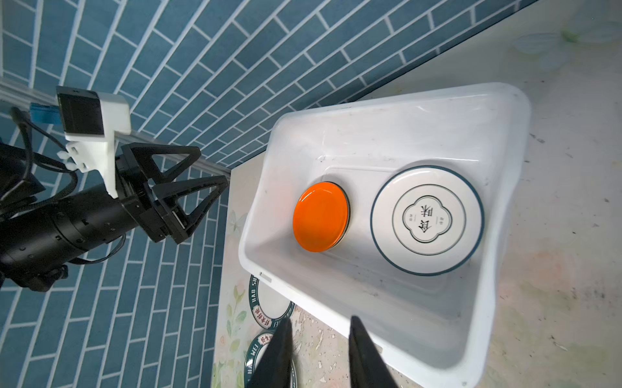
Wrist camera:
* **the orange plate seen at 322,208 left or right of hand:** Right.
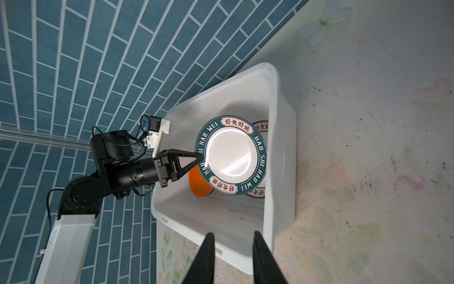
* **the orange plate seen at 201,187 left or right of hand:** Left.
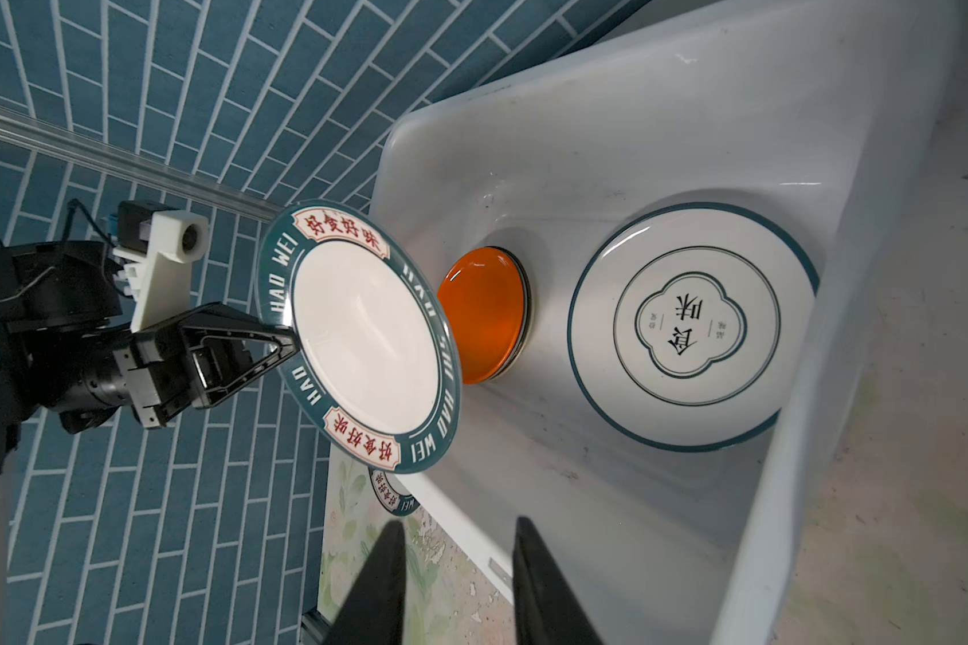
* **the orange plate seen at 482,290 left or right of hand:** Right.
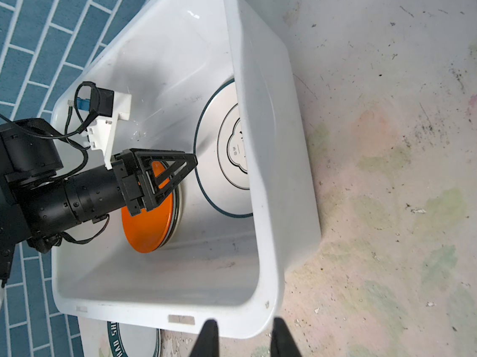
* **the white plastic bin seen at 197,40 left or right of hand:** Left.
